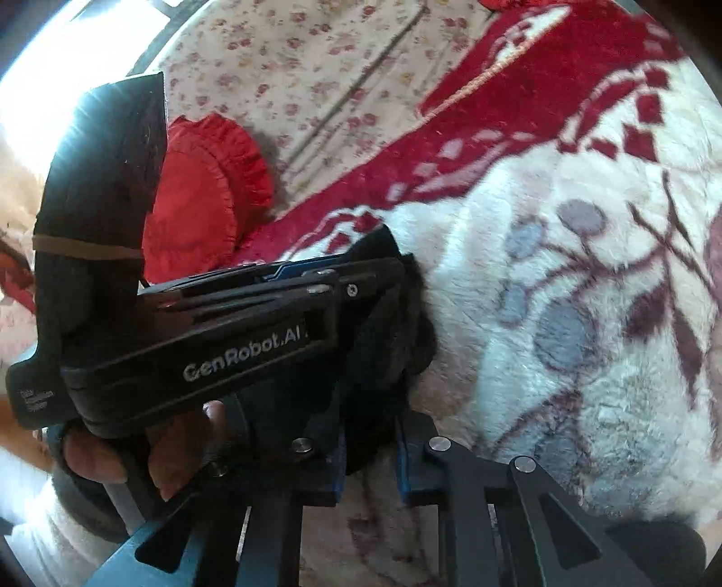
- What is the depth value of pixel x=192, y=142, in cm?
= 31.9
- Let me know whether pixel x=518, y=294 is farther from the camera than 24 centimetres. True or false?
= false
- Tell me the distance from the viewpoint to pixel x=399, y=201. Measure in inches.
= 7.4
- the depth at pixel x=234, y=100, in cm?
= 37.9
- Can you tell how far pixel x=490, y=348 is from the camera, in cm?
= 11.4
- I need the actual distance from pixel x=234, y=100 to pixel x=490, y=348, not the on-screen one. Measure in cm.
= 60.5
